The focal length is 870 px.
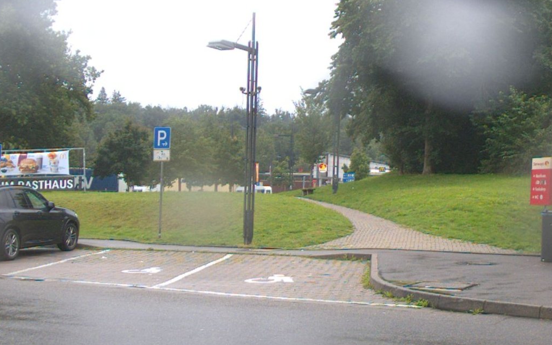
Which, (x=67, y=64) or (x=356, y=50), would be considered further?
(x=67, y=64)

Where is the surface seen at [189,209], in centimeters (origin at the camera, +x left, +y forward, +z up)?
(288, 2929, -116)

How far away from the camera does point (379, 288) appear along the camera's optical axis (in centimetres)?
1343

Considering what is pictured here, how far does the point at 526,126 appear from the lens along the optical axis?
131 ft

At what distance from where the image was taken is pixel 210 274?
16793 millimetres

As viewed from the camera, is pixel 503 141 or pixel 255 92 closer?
pixel 255 92

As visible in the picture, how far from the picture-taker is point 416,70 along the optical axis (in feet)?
148

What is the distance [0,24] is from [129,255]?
124ft

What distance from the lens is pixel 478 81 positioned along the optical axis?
43686mm

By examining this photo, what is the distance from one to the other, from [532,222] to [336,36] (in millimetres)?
20872

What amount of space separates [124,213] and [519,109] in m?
19.3

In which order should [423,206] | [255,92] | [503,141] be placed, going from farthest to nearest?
1. [503,141]
2. [423,206]
3. [255,92]

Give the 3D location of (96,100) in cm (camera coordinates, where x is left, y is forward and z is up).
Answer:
(1133, 5626, 435)

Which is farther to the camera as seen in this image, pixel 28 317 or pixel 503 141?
pixel 503 141

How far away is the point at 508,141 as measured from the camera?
41094 millimetres

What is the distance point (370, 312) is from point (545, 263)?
6553mm

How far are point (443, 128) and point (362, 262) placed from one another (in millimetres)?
27873

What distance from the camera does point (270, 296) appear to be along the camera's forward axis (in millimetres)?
13404

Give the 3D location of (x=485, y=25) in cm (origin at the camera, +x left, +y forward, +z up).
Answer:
(-970, 4012, 649)

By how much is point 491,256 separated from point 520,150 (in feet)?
79.1

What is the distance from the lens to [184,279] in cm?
1622

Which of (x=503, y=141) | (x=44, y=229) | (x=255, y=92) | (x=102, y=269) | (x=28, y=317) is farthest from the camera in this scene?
(x=503, y=141)

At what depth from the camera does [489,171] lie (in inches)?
1707
